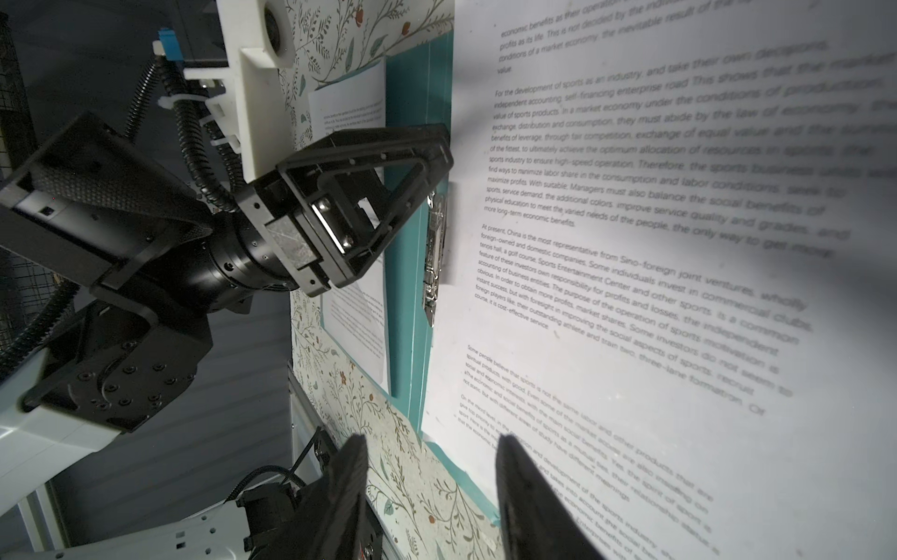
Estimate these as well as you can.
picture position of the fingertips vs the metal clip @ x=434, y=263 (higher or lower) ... lower
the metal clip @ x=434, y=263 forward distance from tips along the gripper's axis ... 6 in
